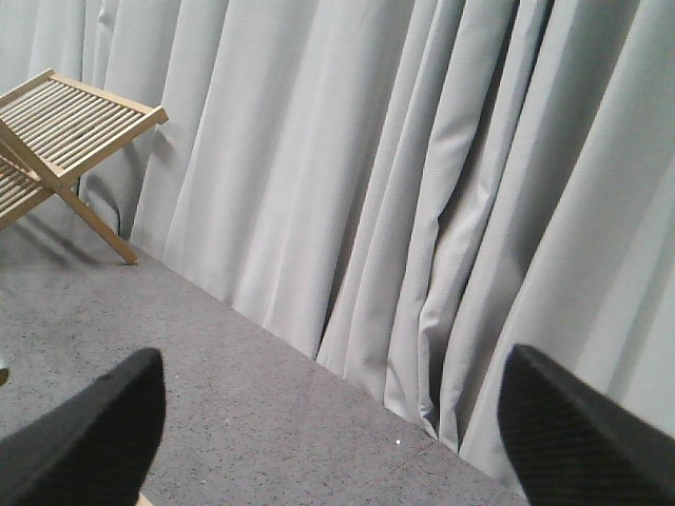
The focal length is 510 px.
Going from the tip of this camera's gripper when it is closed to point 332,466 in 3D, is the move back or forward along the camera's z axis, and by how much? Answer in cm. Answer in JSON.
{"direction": "forward", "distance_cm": 40.8}

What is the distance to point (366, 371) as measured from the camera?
0.681m

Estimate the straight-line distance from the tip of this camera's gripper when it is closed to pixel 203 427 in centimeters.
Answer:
46.8

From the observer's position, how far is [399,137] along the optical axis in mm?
627

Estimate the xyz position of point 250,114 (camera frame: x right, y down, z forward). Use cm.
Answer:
(-14.1, -19.8, 80.6)

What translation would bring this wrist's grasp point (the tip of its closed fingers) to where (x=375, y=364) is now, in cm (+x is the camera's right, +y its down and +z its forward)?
(4.5, 12.9, 56.2)

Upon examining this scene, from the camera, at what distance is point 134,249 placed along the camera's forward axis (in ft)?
3.245

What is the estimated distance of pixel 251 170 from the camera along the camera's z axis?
0.825 meters

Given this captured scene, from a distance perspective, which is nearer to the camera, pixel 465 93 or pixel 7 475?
pixel 7 475

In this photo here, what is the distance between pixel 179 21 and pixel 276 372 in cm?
61.9

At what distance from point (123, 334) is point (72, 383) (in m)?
0.128

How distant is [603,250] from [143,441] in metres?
0.522

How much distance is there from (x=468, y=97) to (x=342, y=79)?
0.608 ft

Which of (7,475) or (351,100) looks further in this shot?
(351,100)

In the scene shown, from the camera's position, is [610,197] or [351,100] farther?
[351,100]

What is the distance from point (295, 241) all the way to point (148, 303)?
24.4 cm

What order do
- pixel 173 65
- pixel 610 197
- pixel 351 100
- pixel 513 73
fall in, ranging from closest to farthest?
pixel 610 197 < pixel 513 73 < pixel 351 100 < pixel 173 65

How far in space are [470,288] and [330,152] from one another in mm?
268

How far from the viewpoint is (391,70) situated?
0.683 meters

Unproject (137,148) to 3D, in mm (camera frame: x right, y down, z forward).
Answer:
(-384, -176, 979)

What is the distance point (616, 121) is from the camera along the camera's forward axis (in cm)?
49.8

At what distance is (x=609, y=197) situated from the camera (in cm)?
51.4

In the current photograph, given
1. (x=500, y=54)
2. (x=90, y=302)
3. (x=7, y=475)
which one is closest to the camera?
(x=7, y=475)

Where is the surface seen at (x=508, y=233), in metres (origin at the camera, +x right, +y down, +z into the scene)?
(0.177, -0.009, 0.548)

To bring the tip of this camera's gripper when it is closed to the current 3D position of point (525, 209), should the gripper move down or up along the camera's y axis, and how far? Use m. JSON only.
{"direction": "up", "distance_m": 0.066}

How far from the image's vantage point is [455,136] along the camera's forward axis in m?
0.587

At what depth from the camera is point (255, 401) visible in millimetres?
603
